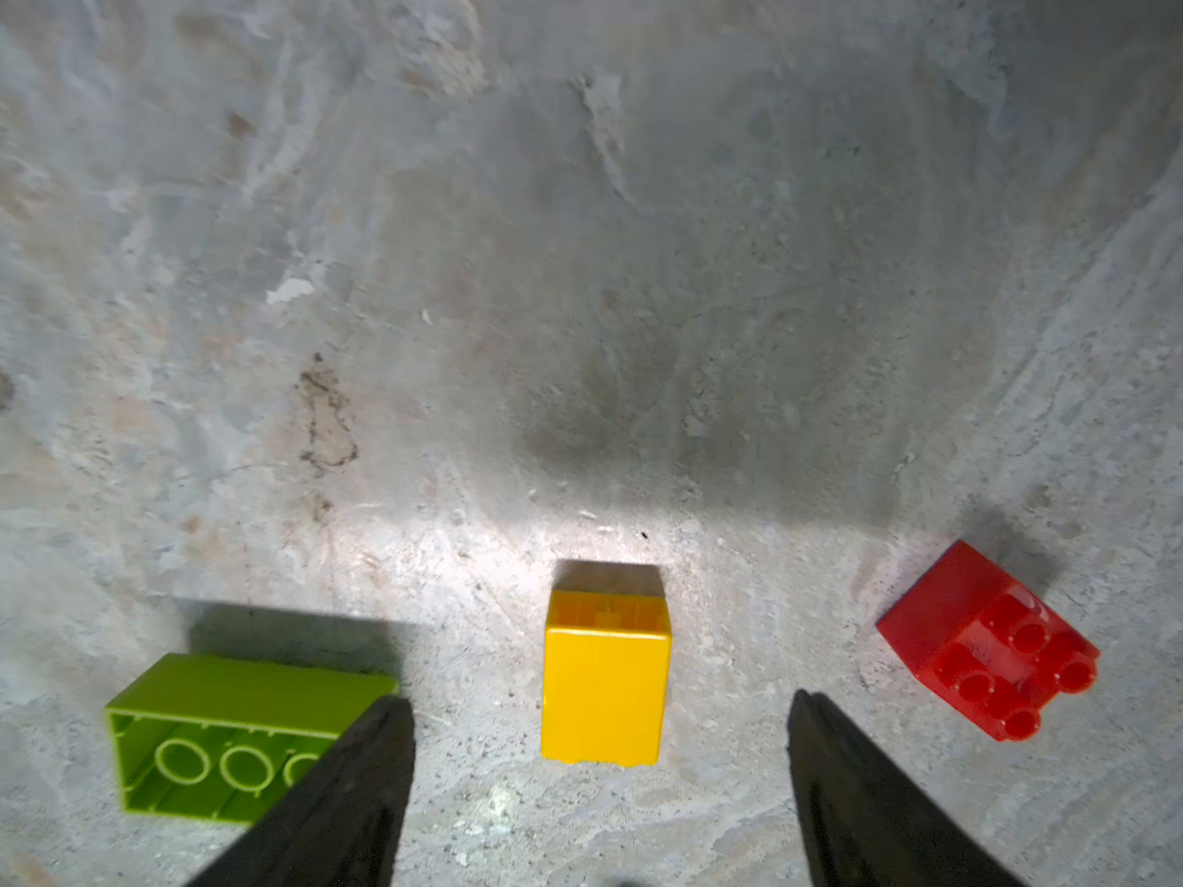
Would a person carrying the long lime green lego brick at (221, 728) over to the yellow lego brick at (605, 633) have to move it toward the right or the left side of the photo?
right
Does the yellow lego brick at (605, 633) span less than 2 in in width? Yes or no?
yes
